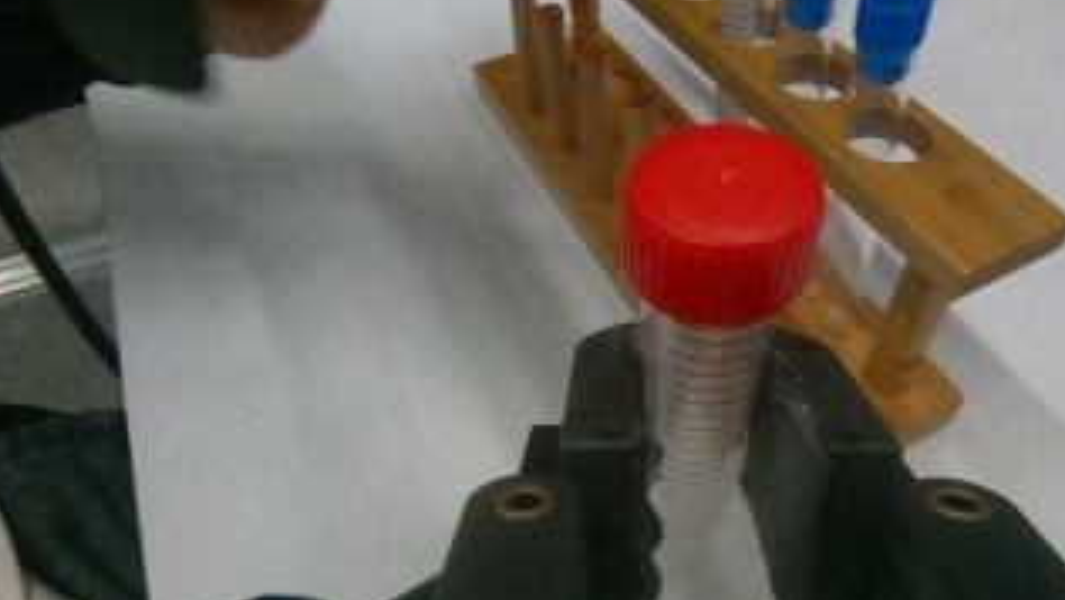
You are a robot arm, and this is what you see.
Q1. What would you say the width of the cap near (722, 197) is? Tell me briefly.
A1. 1.7 centimeters

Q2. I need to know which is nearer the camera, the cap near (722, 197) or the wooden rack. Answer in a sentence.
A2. The nearer one is the cap.

